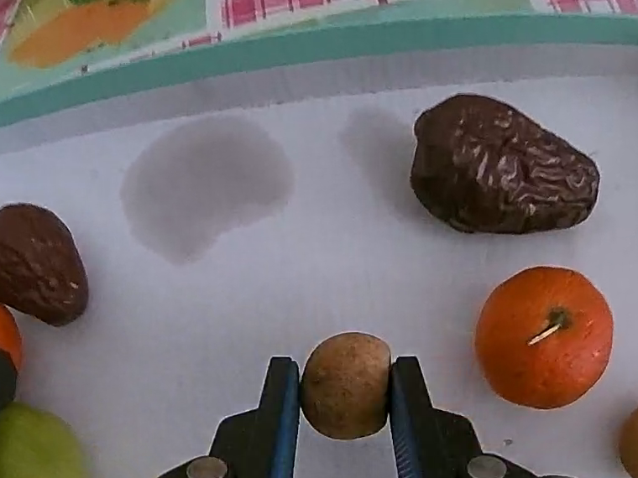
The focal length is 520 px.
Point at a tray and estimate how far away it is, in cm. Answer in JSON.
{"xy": [211, 272], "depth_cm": 15.5}
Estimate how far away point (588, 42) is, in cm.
14.5
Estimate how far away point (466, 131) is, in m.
0.12
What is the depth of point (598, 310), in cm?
11.2
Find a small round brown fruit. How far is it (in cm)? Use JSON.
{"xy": [347, 370], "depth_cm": 10.7}
